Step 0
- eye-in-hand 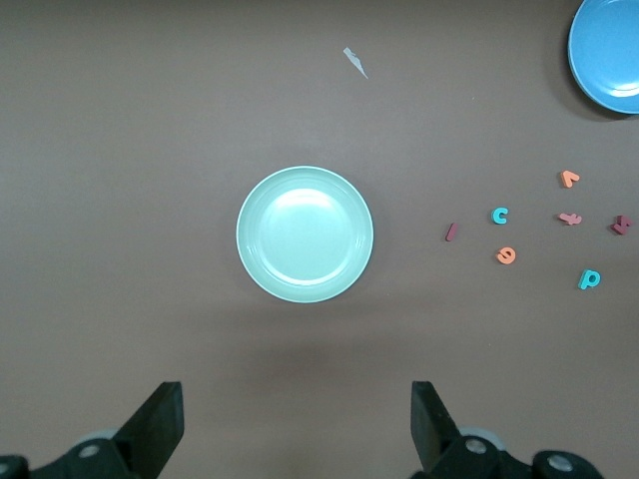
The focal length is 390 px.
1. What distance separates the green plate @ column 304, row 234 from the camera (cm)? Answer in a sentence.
I'd say 57.6 cm.
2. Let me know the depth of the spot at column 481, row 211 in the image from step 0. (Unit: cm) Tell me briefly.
58.1 cm, roughly.
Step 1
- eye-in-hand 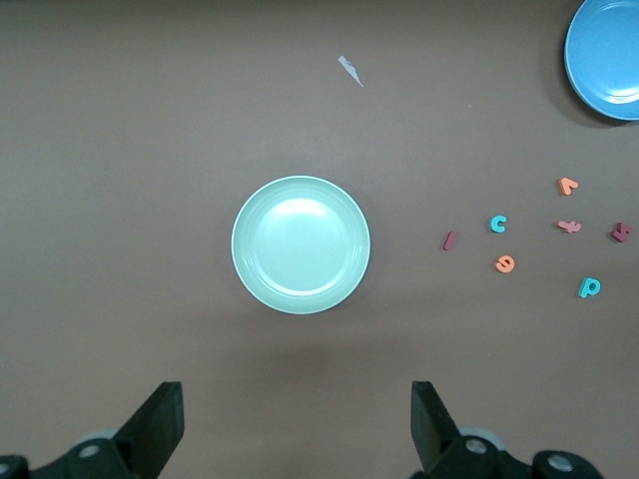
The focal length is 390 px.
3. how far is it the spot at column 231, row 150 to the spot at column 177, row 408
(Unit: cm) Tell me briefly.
Somewhere around 47.1 cm.
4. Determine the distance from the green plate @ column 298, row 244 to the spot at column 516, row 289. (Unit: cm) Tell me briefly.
Roughly 33.5 cm in a straight line.
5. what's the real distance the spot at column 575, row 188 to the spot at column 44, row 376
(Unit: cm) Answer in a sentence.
It's about 84.7 cm.
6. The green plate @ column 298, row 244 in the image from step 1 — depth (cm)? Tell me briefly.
Looks like 56.9 cm.
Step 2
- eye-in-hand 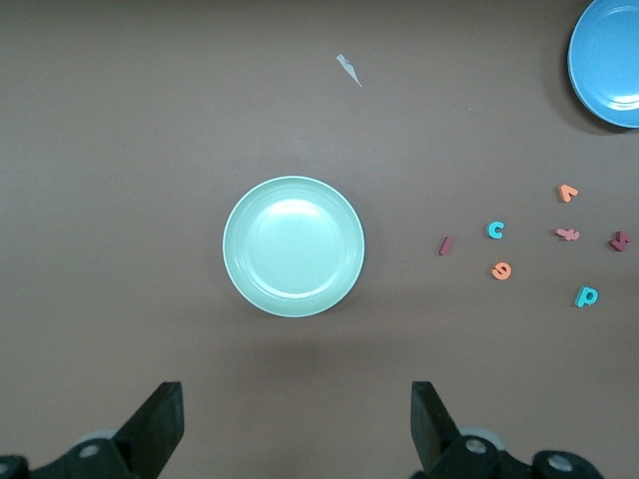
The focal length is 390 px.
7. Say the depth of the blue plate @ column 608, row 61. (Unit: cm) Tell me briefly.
55.0 cm.
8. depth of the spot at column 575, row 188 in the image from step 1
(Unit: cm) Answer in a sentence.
It's 56.9 cm away.
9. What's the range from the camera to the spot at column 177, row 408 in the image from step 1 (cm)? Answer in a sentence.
That's 14.7 cm.
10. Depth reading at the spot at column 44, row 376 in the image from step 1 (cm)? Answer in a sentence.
It's about 58.1 cm away.
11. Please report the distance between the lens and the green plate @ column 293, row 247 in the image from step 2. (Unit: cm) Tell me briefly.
Approximately 55.7 cm.
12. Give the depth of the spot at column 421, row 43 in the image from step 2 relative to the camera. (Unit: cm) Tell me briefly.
Estimated at 54.7 cm.
